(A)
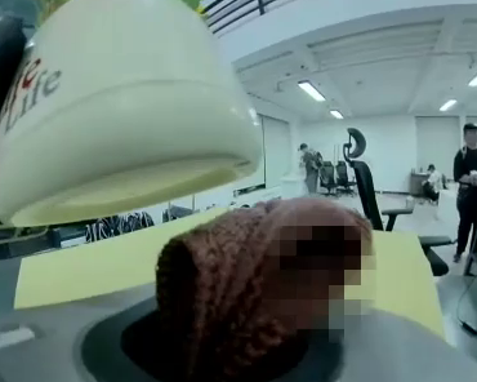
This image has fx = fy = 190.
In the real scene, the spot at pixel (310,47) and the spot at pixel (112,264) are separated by 3.27 m, point to point.
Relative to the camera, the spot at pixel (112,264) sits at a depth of 0.51 m.
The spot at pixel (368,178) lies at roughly 0.90 m from the camera.
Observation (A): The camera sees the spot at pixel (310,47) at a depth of 2.34 m.
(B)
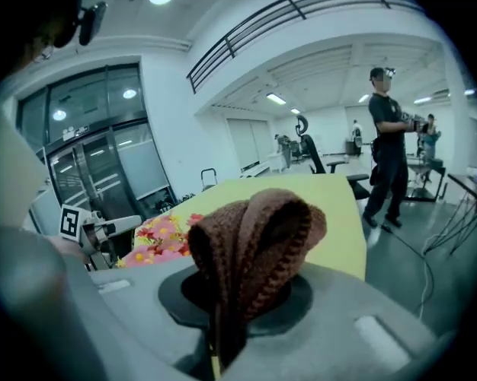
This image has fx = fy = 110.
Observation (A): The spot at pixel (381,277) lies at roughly 0.43 m from the camera.
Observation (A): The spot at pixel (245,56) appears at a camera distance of 2.25 m.
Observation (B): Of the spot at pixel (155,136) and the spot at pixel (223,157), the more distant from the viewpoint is the spot at pixel (223,157).
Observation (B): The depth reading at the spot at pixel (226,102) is 3.15 m.
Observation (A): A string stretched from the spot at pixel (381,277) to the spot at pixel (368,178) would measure 0.61 m.
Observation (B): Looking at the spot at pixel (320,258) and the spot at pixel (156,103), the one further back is the spot at pixel (156,103).
